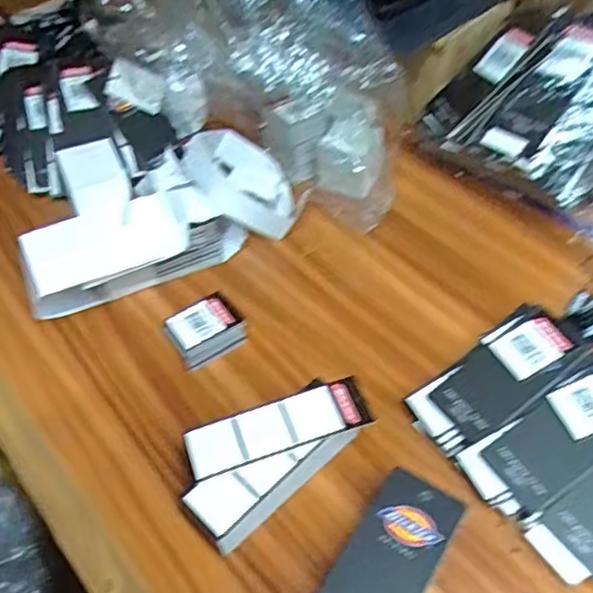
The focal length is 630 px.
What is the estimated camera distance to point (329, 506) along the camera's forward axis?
0.400 m

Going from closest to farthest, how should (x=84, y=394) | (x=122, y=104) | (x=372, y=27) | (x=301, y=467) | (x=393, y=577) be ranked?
1. (x=393, y=577)
2. (x=301, y=467)
3. (x=84, y=394)
4. (x=372, y=27)
5. (x=122, y=104)

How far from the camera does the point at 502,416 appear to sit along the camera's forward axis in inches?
16.36

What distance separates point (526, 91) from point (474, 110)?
0.044 meters

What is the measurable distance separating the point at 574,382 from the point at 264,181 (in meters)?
0.306

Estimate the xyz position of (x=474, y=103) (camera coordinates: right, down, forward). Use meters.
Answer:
(0.154, -0.166, 0.557)

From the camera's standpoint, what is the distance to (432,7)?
0.614m

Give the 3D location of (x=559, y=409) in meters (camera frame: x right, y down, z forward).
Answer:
(0.172, 0.074, 0.408)

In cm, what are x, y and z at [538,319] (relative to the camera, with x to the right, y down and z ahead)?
(17.2, 1.7, 44.9)

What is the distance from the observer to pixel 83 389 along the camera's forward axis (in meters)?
0.465

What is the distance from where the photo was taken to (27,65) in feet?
2.236

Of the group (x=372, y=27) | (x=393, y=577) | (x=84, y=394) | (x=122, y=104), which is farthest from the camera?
(x=122, y=104)

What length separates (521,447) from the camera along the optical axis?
1.324 feet

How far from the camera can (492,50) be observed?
562 millimetres

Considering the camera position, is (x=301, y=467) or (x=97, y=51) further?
(x=97, y=51)

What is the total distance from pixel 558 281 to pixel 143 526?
0.406 m

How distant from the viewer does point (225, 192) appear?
544mm

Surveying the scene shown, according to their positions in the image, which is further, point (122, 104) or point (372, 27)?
point (122, 104)

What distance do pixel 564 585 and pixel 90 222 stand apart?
15.88 inches

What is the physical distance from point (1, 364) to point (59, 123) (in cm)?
24.8

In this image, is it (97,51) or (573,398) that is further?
(97,51)

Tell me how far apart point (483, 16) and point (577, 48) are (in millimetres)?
108

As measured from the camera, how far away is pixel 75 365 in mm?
480
